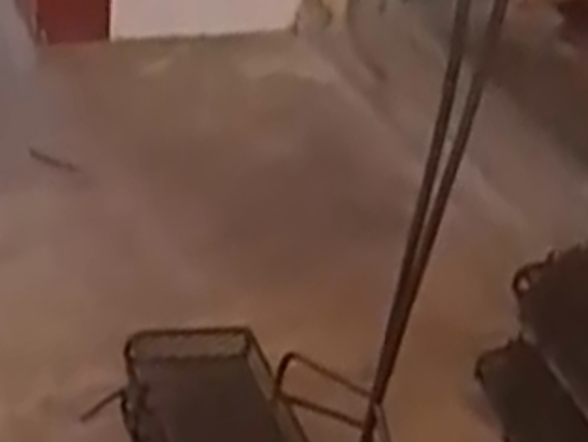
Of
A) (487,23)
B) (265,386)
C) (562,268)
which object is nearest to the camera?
(487,23)

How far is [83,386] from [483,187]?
2.012 ft

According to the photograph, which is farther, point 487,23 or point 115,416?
point 115,416

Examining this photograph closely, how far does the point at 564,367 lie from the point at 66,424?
0.586 metres

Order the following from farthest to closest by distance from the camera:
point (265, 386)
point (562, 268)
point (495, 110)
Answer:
1. point (495, 110)
2. point (562, 268)
3. point (265, 386)

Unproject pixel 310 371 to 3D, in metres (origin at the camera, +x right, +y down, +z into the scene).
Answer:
(0.019, 0.169, 1.500)

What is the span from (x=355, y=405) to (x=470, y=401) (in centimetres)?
23.1

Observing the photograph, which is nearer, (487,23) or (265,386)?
(487,23)

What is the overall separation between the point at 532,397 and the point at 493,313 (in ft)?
0.520

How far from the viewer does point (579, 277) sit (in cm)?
163.2

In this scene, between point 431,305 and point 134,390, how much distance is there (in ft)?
1.339

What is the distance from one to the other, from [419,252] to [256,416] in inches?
15.53

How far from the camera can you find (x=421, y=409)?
1.672m

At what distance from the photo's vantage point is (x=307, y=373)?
1.496m

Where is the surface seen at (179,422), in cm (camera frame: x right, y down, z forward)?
(-13.3, 23.2, 152.9)

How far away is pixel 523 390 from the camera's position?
1.615 meters

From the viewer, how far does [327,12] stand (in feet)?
8.879

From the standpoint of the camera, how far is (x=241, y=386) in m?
1.500

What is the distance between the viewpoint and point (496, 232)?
1765 mm

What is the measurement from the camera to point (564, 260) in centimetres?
167.2

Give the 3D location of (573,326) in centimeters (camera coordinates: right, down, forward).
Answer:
(32.9, 12.4, 159.0)

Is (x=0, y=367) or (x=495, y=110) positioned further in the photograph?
(x=495, y=110)

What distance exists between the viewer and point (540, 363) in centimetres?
160.5
